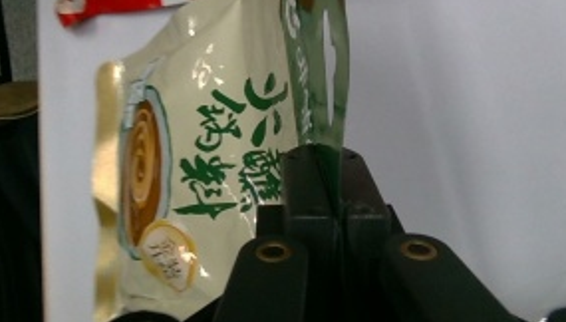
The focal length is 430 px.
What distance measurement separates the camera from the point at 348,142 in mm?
188

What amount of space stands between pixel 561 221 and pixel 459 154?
0.147 ft

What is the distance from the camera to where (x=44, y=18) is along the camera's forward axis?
23.1 centimetres

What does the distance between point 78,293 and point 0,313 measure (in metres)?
0.092

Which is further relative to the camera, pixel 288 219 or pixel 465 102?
pixel 465 102

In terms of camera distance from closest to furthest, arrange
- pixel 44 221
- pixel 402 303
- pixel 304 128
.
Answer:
1. pixel 402 303
2. pixel 304 128
3. pixel 44 221

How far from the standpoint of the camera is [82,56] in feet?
0.726

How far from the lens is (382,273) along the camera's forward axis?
0.232 ft

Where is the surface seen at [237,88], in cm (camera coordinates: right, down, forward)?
(-1.7, -2.7, 15.9)

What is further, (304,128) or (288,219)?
(304,128)

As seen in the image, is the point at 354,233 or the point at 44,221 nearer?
the point at 354,233

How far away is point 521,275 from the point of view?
0.166m

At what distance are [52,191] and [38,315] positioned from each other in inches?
3.79

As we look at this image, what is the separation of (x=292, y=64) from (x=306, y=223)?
0.164 ft

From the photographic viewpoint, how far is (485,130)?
7.02 inches

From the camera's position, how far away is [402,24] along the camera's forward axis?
7.59 inches

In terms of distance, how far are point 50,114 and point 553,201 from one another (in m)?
0.234

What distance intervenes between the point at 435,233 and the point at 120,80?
6.14 inches

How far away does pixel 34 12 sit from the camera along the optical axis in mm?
1027

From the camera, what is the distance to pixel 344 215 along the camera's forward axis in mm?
80

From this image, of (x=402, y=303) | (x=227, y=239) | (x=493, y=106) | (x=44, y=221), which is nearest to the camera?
(x=402, y=303)

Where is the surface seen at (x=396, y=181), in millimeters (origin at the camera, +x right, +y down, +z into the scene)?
(47, 9, 181)

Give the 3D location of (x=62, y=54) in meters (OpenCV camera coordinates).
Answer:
(-0.116, -0.056, 0.224)
